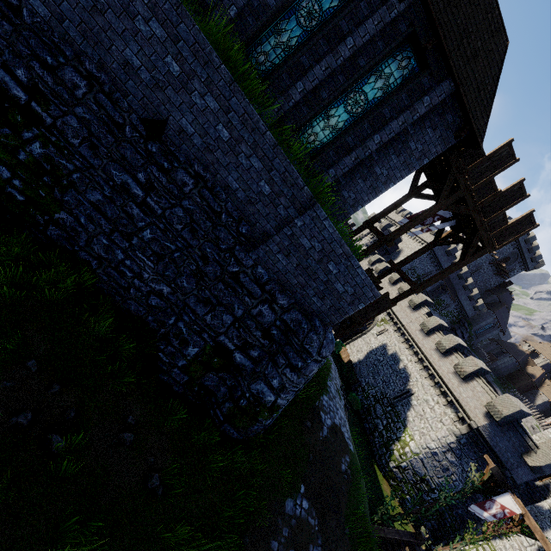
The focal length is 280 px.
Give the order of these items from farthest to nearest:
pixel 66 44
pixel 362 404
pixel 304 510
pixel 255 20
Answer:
pixel 362 404
pixel 304 510
pixel 255 20
pixel 66 44

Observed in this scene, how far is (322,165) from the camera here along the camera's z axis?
10641 millimetres

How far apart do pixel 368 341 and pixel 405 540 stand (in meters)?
21.5

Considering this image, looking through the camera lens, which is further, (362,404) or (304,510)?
(362,404)

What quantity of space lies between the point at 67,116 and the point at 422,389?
99.2 feet

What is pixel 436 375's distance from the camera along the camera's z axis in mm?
25344

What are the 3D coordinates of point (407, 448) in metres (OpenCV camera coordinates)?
(11.00, 14.43, 22.92)

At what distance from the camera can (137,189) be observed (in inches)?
251

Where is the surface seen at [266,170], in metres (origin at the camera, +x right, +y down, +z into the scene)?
(-0.21, -2.48, 6.54)

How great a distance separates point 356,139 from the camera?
10266mm

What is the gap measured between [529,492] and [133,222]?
110 ft

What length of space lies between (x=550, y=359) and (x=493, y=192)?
70953mm

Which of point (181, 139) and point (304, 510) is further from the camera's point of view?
point (304, 510)

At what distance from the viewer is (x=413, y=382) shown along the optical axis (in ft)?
87.4

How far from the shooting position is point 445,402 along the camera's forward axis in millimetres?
23547

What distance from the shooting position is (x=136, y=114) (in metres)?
5.93

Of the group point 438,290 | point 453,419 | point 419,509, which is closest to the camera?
point 419,509

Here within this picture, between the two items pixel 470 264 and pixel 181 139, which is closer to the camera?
pixel 181 139

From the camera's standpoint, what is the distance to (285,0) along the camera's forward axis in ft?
27.5

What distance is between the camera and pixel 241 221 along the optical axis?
23.1 feet

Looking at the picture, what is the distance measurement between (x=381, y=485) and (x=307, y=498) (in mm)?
16254

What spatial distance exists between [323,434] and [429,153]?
12269 millimetres

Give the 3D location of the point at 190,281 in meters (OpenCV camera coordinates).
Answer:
(-2.27, 0.17, 7.36)
